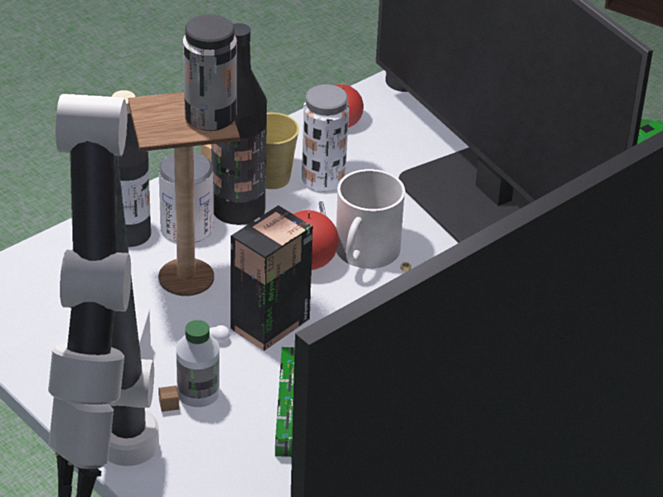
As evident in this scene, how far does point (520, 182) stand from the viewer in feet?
8.505

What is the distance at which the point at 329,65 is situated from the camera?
4.266m

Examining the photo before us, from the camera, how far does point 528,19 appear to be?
8.027 ft

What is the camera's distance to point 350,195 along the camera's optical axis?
8.536 ft

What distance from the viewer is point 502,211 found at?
105.27 inches

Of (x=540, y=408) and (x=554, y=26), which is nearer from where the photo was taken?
(x=540, y=408)

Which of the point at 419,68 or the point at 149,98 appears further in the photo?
the point at 419,68

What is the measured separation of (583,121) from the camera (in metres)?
2.414

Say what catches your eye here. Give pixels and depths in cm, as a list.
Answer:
- jar (325,137): 264.3 cm
- monitor (512,98): 254.0 cm

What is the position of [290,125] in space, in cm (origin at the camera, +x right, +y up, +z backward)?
(-5.9, 17.6, -269.9)

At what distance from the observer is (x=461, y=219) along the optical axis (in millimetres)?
2656

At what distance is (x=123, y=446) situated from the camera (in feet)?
7.418

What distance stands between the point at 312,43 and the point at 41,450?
1.392 meters

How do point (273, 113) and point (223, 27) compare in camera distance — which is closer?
point (223, 27)

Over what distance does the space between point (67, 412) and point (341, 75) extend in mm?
2463

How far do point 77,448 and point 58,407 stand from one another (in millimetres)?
58

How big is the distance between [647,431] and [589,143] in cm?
37.7

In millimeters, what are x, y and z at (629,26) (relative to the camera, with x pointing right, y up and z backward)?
(700, 523, -4433)
